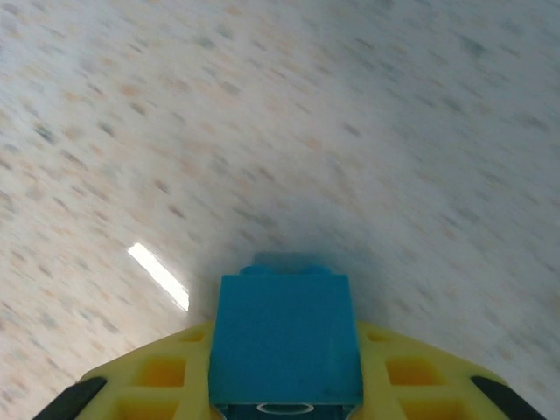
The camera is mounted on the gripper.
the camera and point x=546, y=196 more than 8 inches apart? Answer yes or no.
No

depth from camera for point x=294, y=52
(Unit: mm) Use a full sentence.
From the lens, point x=294, y=52 is about 95 millimeters away.

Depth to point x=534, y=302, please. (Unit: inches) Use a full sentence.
Point x=534, y=302 is at a depth of 3.9 inches.

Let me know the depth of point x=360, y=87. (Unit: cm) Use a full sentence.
The estimated depth of point x=360, y=87 from the camera is 9.5 centimeters.

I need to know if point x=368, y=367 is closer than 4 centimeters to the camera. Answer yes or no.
No

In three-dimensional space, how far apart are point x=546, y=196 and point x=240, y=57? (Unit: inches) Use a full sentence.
The segment joining point x=546, y=196 and point x=240, y=57 has a length of 3.7 inches.

